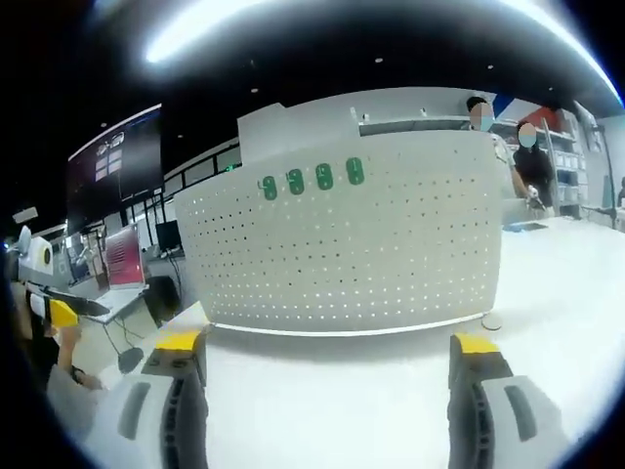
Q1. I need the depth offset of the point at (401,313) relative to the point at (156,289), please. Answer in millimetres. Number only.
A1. -1475

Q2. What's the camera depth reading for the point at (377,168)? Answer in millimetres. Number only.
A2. 315

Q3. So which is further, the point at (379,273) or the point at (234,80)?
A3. point at (234,80)

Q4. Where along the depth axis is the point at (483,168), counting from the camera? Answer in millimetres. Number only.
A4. 272

